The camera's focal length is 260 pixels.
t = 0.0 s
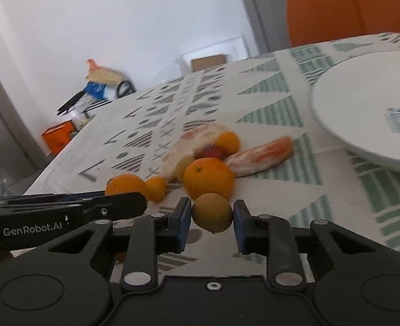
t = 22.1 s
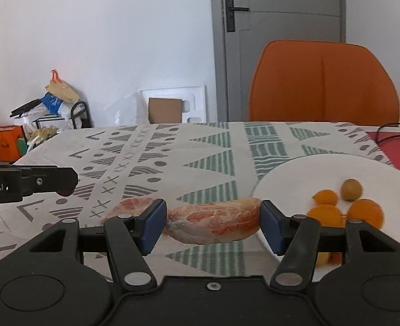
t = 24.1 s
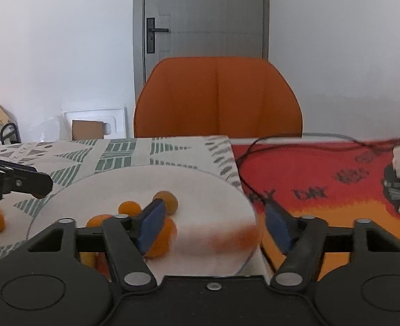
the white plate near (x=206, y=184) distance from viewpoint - 27.7 centimeters
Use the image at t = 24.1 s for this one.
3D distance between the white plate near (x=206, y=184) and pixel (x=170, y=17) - 150.8 centimeters
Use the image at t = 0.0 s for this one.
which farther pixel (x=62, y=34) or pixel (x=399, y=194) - pixel (x=62, y=34)
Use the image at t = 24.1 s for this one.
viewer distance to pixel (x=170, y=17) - 144.4 centimeters
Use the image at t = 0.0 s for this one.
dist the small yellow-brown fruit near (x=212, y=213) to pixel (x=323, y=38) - 65.5 centimeters
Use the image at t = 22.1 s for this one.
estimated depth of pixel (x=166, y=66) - 164.7 centimeters
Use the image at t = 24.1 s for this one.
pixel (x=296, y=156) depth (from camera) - 43.4 centimeters
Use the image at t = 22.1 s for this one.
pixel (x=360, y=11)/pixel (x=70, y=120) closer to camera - pixel (x=360, y=11)
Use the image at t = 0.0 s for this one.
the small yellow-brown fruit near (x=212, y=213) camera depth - 12.5 centimeters
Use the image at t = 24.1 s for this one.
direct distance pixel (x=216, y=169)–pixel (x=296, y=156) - 15.9 centimeters
